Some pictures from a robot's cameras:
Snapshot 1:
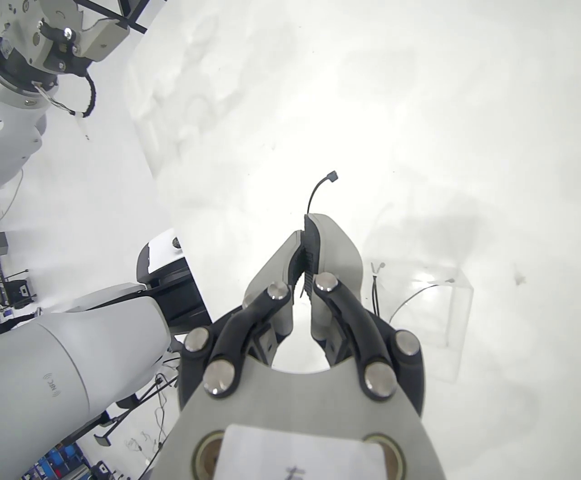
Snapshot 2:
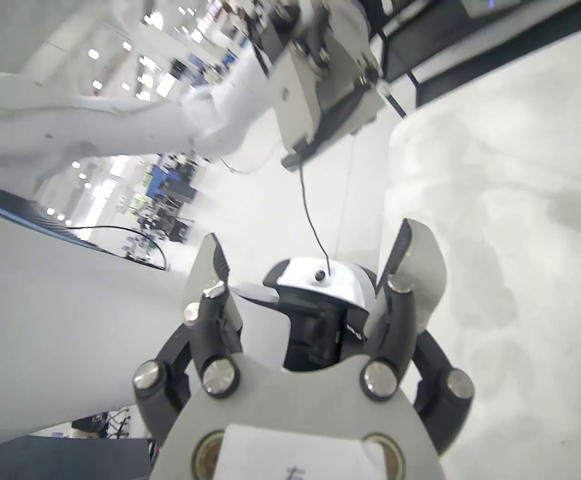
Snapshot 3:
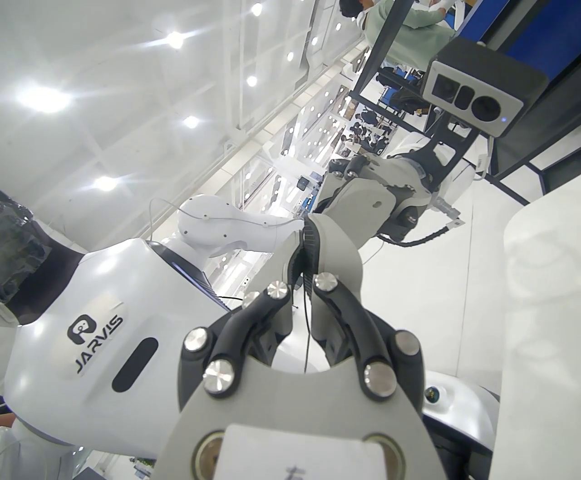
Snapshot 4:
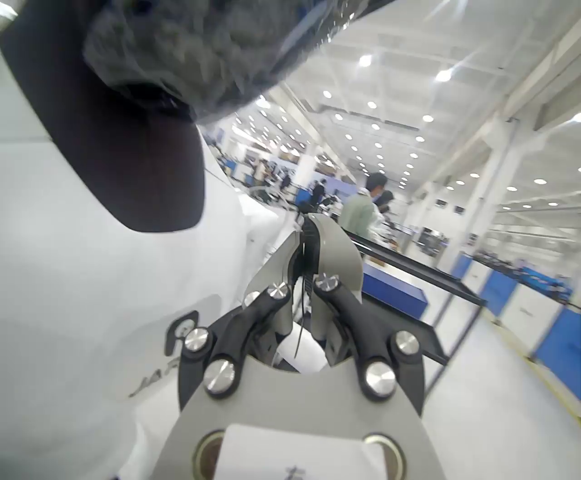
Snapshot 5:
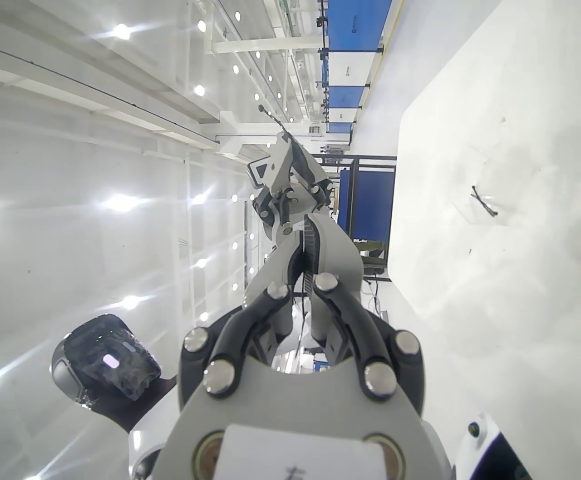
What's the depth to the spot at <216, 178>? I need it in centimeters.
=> about 485.6 cm
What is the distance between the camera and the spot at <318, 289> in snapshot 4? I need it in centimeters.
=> about 8.5 cm
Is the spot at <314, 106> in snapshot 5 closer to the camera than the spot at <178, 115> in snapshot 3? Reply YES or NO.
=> NO
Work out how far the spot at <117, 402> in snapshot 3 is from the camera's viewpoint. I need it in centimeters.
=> about 24.4 cm
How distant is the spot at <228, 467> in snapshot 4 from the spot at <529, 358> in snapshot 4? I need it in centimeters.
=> about 519.4 cm
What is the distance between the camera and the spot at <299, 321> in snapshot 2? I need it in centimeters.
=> about 80.7 cm
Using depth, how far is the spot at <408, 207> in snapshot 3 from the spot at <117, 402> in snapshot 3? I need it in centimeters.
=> about 39.8 cm
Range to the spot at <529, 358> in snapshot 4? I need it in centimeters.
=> about 311.4 cm
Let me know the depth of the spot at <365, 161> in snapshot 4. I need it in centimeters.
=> about 611.9 cm
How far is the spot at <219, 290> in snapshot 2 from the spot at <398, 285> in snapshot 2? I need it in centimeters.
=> about 7.0 cm
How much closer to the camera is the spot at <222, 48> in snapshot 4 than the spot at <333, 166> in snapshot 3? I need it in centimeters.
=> 7.4 cm
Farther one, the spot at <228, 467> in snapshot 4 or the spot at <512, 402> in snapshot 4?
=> the spot at <512, 402> in snapshot 4
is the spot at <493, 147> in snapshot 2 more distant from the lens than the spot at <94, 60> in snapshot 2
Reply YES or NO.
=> NO
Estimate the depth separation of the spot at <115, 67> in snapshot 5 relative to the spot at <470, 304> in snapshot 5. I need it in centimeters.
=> about 213.3 cm
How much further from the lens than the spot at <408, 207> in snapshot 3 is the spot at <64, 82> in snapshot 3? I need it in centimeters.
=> about 200.5 cm
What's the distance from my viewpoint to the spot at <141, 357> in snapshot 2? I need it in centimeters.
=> about 28.4 cm
